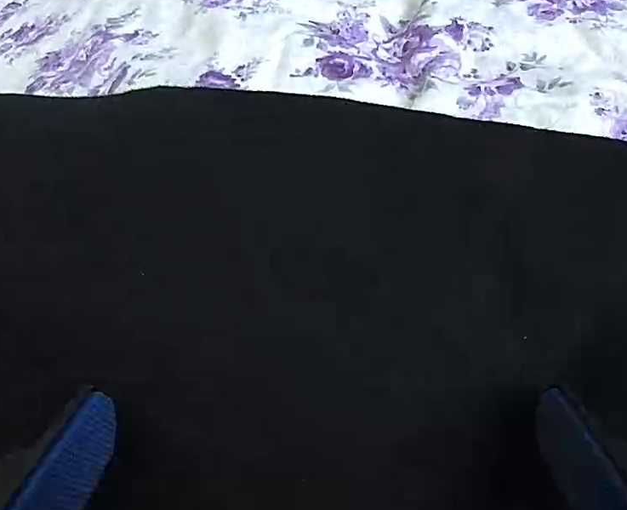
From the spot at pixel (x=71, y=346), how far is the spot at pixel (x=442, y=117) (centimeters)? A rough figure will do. 12
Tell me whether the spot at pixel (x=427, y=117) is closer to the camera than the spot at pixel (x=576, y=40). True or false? True.
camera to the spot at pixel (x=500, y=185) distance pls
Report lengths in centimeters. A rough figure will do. 13
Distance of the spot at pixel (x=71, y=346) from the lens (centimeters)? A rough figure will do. 12
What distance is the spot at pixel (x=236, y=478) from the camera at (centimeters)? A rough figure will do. 10
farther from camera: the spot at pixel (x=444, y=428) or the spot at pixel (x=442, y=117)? spot at pixel (x=442, y=117)
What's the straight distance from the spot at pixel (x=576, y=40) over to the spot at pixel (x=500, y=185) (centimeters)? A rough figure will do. 11
